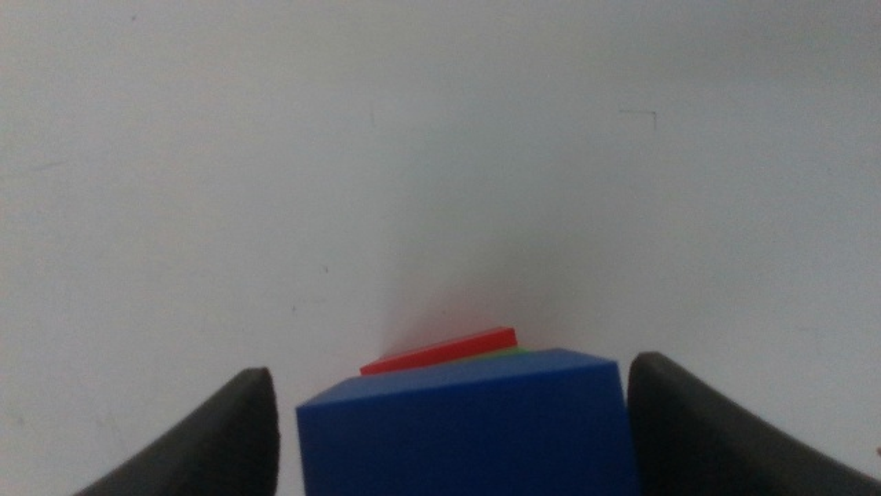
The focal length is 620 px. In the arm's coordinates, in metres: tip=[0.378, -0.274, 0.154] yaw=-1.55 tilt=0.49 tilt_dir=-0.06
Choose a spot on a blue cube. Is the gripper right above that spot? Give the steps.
Blue cube: pixel (461, 427)
Going straight down, the gripper lands at: (460, 410)
Error right in the image ≈ -0.002 m
Error up in the image ≈ 0.000 m
Image right, in the arm's axes = (cos(yaw), sin(yaw)) = (cos(-1.55), sin(-1.55)) = (0.021, -1.000)
Image up, in the arm's axes = (-sin(yaw), cos(yaw)) = (1.000, 0.021)
Move = error right · image right + error up · image up = -0.002 · (0.021, -1.000) + 0.000 · (1.000, 0.021) = (0.000, 0.002) m
Target = tip + move = (0.378, -0.274) + (0.000, 0.002) = (0.378, -0.272) m
Distance to move = √(0.000² + 0.002²) = 0.002 m
Lined up (within 0.02 m)? 0.002 < 0.02, so yes
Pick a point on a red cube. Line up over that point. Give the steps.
Red cube: pixel (441, 350)
Going straight down, the gripper lands at: (460, 410)
Error right in the image ≈ 0.000 m
Error up in the image ≈ 0.007 m
Image right, in the arm's axes = (cos(yaw), sin(yaw)) = (cos(-1.55), sin(-1.55)) = (0.021, -1.000)
Image up, in the arm's axes = (-sin(yaw), cos(yaw)) = (1.000, 0.021)
Move = error right · image right + error up · image up = 0.000 · (0.021, -1.000) + 0.007 · (1.000, 0.021) = (0.007, 0.000) m
Target = tip + move = (0.378, -0.274) + (0.007, 0.000) = (0.385, -0.274) m
Distance to move = √(0.007² + 0.000²) = 0.007 m
Already lined up (within 0.02 m)? 0.007 < 0.02, so yes
